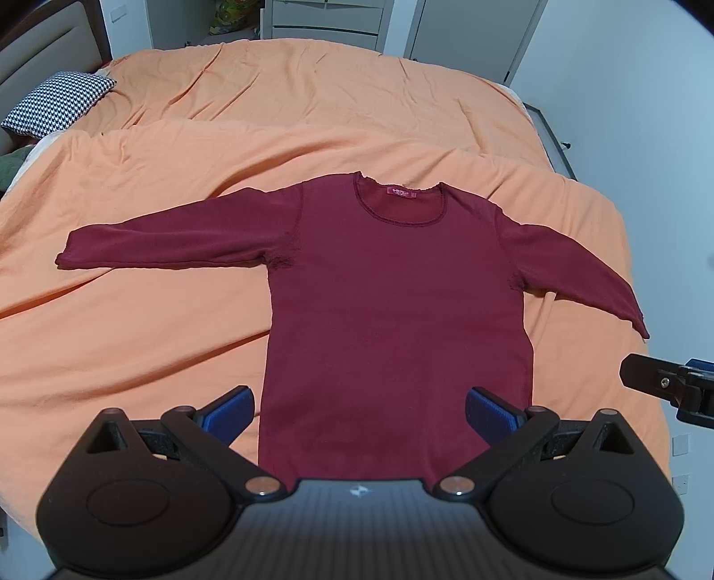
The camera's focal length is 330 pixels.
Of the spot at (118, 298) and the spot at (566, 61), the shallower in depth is the spot at (118, 298).
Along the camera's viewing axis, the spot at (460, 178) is 24.5 inches out.
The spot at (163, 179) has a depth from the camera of 20.3 inches.
